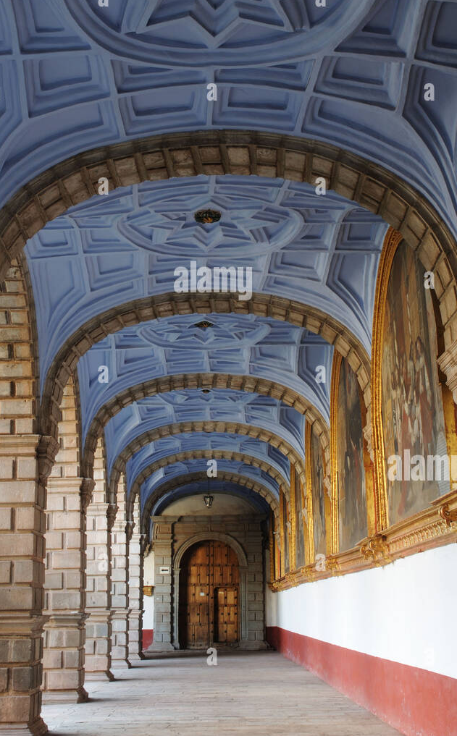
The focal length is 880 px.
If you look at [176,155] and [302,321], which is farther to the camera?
[302,321]

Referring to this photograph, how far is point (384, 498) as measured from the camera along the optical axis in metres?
11.6

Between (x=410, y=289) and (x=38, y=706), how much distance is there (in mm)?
6849

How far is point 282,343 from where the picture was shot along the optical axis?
16.9 m

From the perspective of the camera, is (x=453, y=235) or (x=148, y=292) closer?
(x=453, y=235)

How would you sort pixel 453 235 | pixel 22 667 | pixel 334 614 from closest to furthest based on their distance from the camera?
pixel 453 235 → pixel 22 667 → pixel 334 614

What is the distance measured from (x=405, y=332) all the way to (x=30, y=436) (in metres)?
5.04

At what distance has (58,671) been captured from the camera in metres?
14.8

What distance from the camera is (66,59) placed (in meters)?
8.21

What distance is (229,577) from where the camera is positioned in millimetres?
35730

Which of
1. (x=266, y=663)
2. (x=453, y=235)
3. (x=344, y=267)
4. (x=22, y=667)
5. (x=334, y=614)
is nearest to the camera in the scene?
(x=453, y=235)

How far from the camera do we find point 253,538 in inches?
1387

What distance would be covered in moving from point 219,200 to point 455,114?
154 inches

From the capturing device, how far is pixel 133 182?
9674 mm

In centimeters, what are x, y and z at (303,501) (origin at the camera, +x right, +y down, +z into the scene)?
(184, 325, 2193)

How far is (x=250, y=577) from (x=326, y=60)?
94.4 ft

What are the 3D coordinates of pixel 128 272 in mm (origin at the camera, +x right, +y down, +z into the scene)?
(-1502, -1437, 13202)

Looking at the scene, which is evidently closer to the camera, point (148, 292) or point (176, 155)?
point (176, 155)

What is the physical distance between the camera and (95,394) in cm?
1733

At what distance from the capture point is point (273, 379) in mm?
18034

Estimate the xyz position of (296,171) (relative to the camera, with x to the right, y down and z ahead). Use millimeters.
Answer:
(755, -2173, 9690)

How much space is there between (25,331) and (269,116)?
15.7 feet

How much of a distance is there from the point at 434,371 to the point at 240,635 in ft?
91.0
